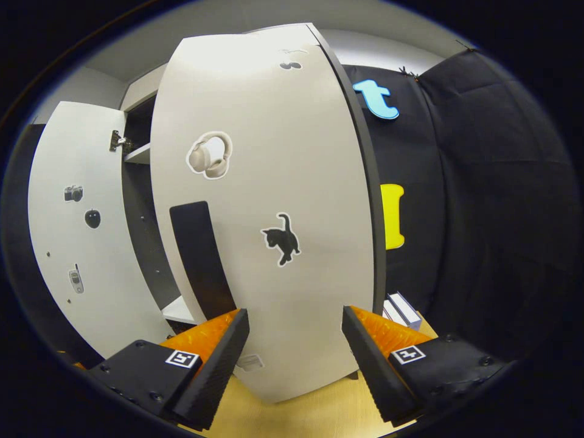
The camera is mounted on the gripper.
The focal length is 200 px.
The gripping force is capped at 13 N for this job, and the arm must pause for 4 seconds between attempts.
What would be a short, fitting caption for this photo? Gripper facing a sticker-decorated cabinet
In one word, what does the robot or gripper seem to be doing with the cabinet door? Opening
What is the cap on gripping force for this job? The gripping force is capped at 13 N.
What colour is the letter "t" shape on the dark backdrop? The letter "t" shape is light blue.
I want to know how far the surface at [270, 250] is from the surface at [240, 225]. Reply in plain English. About 5.3 centimeters.
